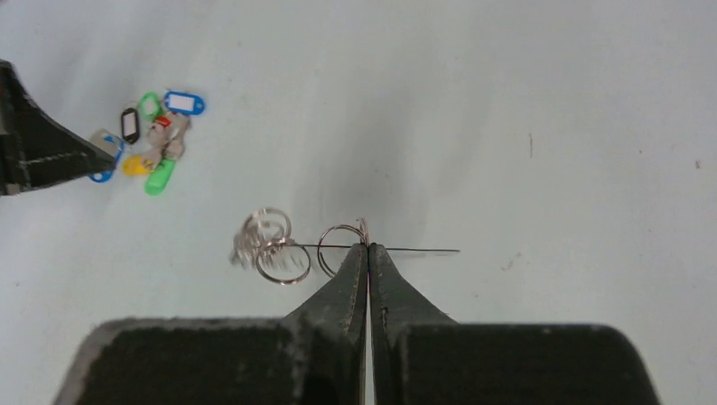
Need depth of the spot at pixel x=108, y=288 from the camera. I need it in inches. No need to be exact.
16 inches
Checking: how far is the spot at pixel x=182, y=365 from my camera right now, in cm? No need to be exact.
3 centimeters
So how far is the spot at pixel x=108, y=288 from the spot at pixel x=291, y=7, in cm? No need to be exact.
38 centimeters
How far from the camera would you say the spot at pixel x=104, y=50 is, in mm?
516 millimeters
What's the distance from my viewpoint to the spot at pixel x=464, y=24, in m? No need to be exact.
0.42 meters
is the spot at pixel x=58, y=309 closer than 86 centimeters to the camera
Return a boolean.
true
